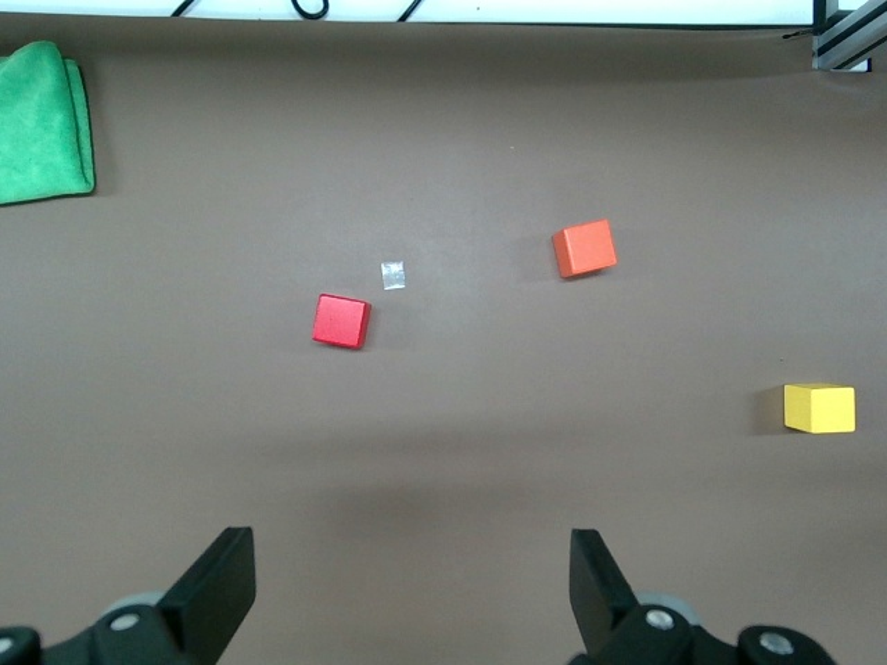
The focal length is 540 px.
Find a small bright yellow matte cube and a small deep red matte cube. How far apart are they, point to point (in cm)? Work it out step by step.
Small bright yellow matte cube: at (818, 408), depth ≈ 58.5 cm
Small deep red matte cube: at (343, 317), depth ≈ 55.4 cm
Difference in the image plane ≈ 52.4 cm
Depth difference = 58.5 − 55.4 = 3.1 cm
Straight-line distance = √(difference in the image plane² + depth difference²) = √(52.4² + 3.1²) = 52.5 cm
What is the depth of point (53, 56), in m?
0.564
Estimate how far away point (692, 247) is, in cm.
62.0
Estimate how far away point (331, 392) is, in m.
0.603
